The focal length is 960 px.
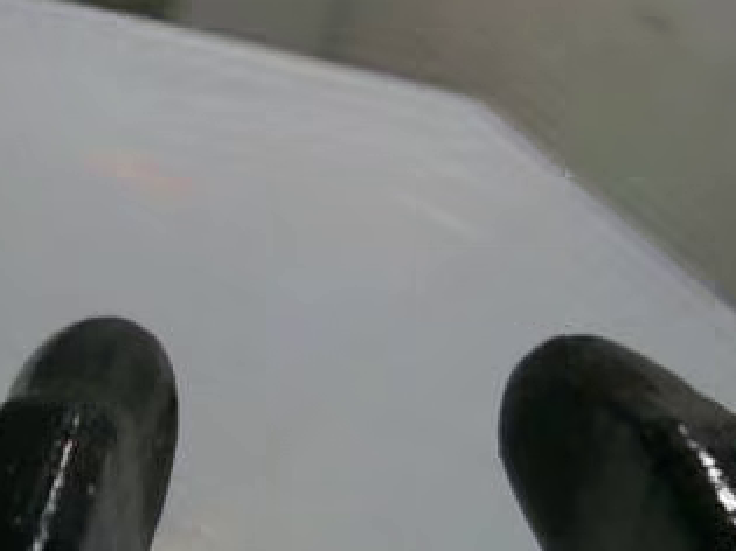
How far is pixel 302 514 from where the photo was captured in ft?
0.857

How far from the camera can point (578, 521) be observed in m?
0.089

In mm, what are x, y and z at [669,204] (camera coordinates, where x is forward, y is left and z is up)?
(969, -293, 69)

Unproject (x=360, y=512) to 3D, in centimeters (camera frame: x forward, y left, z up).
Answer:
(27.1, 0.2, -6.8)

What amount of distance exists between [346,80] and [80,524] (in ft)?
2.584

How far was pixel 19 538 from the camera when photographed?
61mm

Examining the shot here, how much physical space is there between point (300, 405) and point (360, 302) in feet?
0.339

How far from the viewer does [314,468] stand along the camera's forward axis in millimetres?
283

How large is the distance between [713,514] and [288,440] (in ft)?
0.752

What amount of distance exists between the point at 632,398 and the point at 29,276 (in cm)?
28.4

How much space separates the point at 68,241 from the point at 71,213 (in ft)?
0.101

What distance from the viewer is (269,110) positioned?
2.267 feet

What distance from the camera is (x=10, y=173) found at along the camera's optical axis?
0.407 m

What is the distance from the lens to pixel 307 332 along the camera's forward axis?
1.203ft

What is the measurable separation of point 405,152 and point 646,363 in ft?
2.075

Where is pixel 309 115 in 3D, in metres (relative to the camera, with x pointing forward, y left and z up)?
(0.722, 0.045, 0.120)

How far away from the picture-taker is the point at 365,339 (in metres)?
0.378

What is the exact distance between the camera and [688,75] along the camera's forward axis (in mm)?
978
